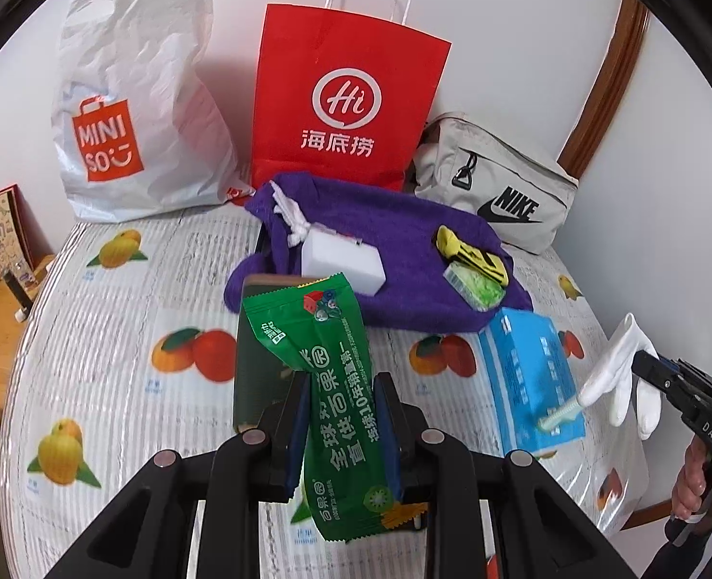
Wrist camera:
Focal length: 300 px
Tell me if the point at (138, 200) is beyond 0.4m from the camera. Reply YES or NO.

NO

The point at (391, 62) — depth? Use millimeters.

282mm

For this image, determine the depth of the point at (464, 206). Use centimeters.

45.0cm

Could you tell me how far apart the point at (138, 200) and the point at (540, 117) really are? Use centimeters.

77.4cm

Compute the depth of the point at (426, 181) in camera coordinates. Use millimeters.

468mm

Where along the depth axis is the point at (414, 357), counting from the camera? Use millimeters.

290mm

